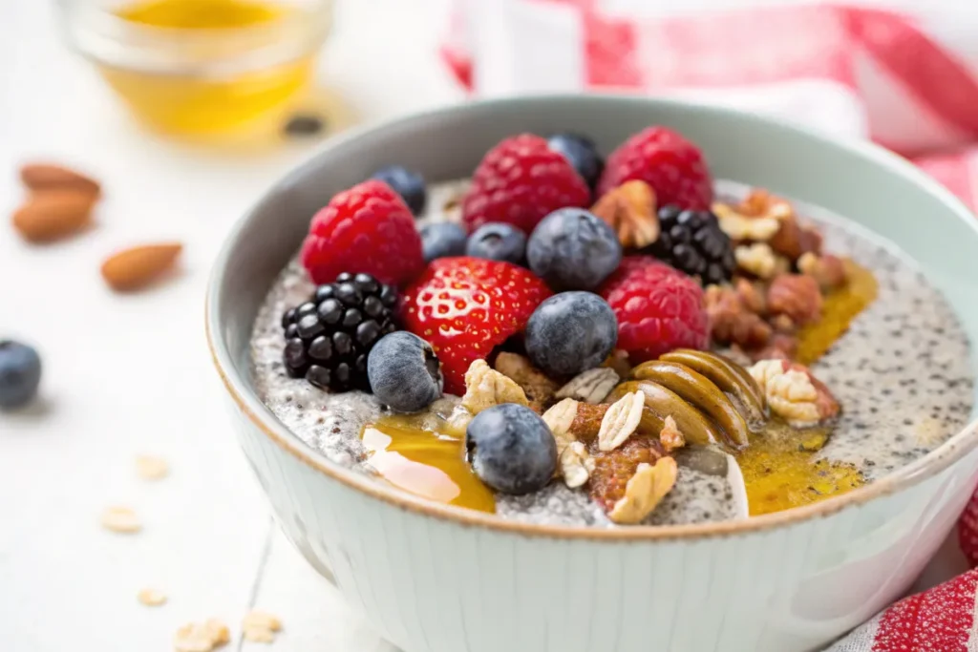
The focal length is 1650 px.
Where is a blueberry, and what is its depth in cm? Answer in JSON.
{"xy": [512, 449], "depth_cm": 26.4}
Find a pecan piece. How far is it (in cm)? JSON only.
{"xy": [629, 213], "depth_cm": 32.3}
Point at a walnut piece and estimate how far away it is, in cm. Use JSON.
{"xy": [795, 393], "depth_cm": 29.0}
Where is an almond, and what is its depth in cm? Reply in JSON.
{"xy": [53, 214], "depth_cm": 41.5}
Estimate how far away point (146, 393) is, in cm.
36.4
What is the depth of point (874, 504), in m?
0.254
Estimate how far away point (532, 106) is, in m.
0.367
